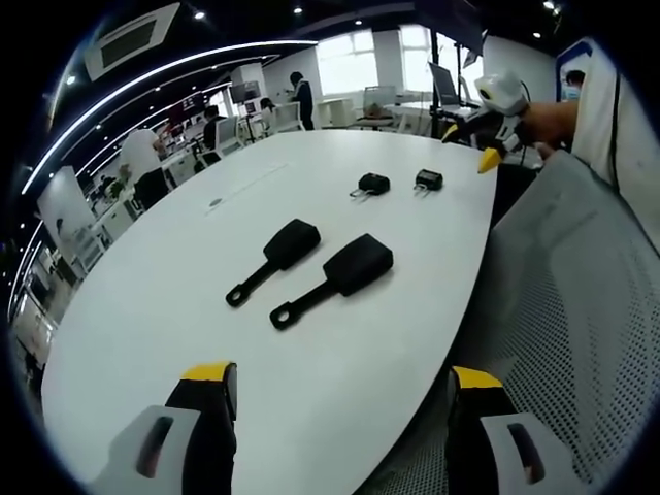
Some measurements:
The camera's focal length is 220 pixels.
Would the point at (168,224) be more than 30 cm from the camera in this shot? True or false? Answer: True.
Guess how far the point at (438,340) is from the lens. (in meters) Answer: 0.191 m.
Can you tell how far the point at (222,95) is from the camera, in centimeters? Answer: 260.4 cm.
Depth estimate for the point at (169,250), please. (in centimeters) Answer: 37.0 cm.
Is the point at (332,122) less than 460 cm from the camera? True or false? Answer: True.
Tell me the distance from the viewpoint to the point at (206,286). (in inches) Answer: 11.1 in.
